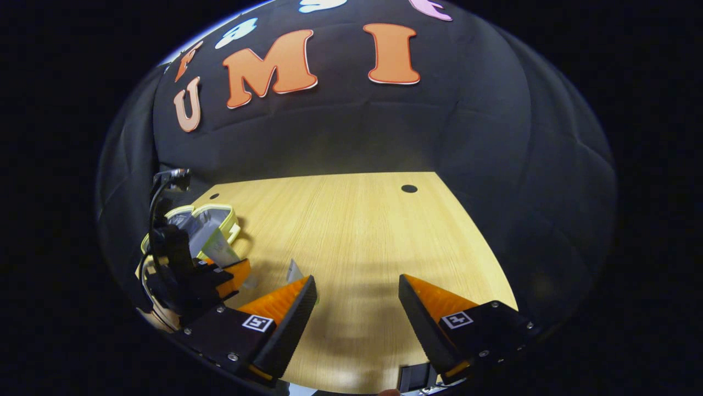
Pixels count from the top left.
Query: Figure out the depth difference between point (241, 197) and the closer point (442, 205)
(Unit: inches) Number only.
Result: 5.8
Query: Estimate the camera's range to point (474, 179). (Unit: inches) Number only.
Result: 22.1
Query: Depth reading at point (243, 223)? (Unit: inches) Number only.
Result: 18.0
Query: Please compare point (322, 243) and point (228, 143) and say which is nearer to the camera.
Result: point (322, 243)
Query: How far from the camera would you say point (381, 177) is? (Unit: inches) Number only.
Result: 24.2
